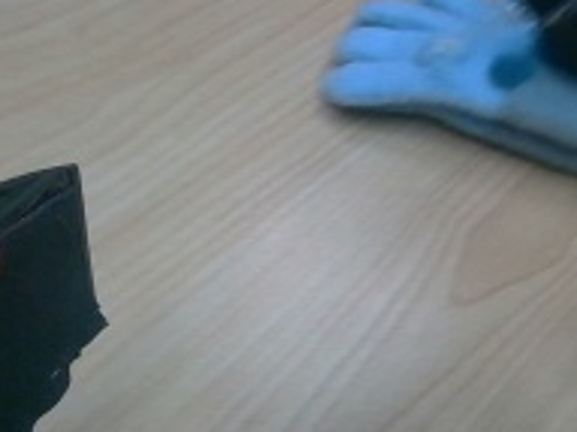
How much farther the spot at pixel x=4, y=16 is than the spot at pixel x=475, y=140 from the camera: 6.3 centimeters.
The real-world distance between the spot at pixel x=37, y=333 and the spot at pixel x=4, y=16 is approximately 22.0 centimeters.
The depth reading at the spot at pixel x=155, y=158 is 19.6 centimeters.
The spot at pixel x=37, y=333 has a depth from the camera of 7.9 centimeters.
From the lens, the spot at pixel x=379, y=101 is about 20.1 centimeters away.
